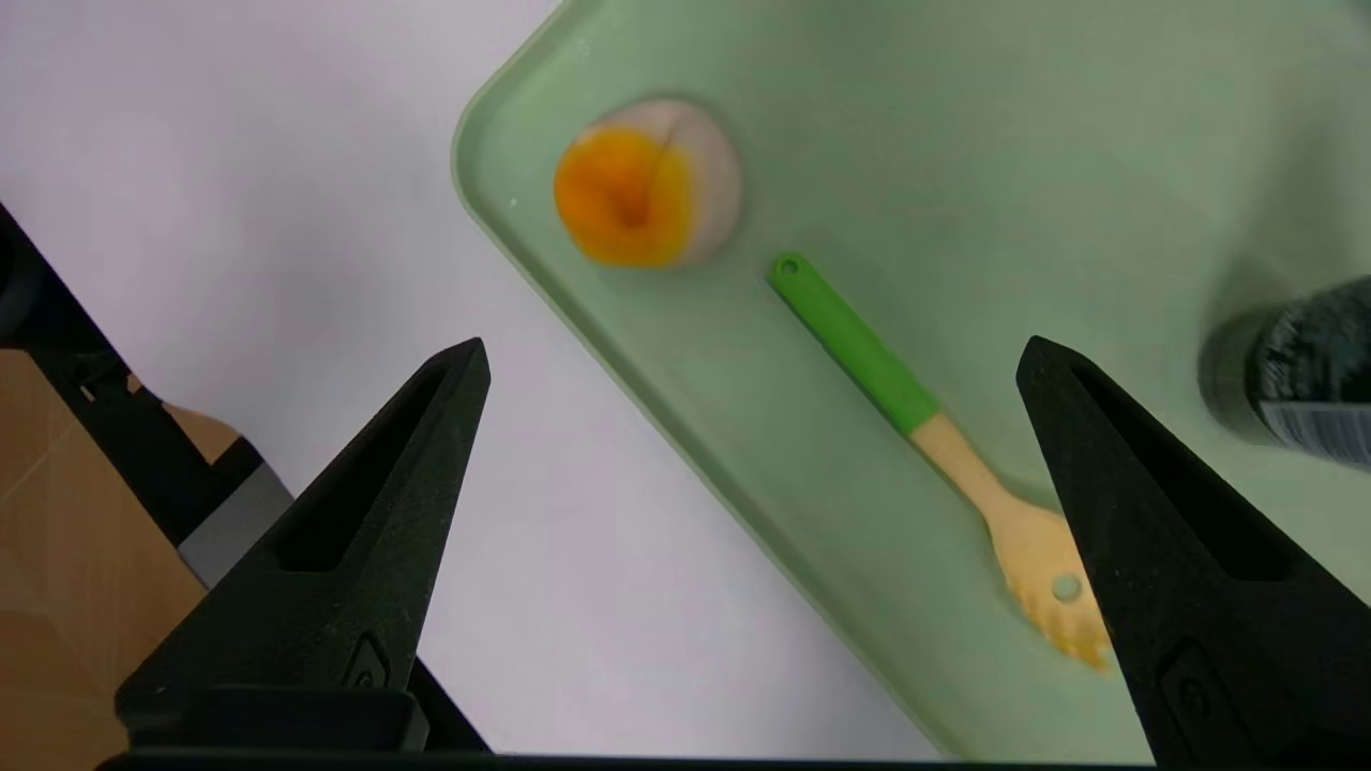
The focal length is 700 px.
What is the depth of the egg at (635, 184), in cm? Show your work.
Actual span ≈ 6.3 cm
Edges: (554, 184), (741, 184)
Span in pixels = 741 - 554 = 187 px
Distance from the camera = focal length * actual span / span in pixels = 700 * 6.3 / 187 = 23.6 cm
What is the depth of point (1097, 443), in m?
0.093
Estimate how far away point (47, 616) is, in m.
1.247
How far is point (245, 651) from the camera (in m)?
0.063
